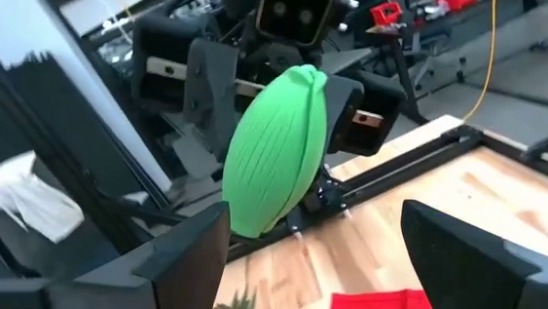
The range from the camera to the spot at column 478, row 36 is 3.6 meters.
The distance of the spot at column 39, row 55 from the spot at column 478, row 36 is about 4.6 meters.
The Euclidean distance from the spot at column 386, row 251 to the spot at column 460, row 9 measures 2.1 meters.
